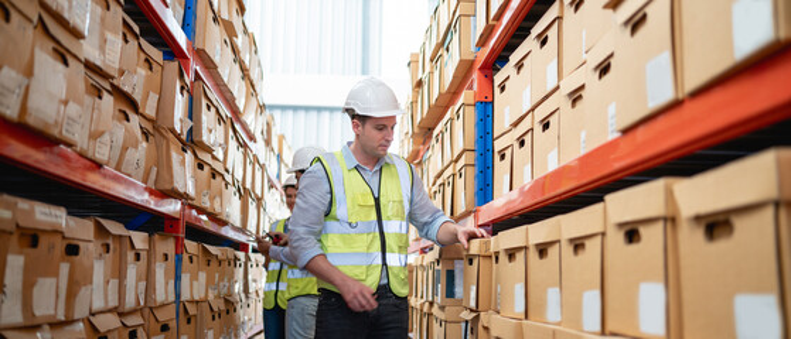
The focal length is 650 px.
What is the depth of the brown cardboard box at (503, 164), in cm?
298.6
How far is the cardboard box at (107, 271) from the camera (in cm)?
262.1
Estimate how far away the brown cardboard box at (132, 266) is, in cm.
290.9
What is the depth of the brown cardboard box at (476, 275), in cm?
281.7
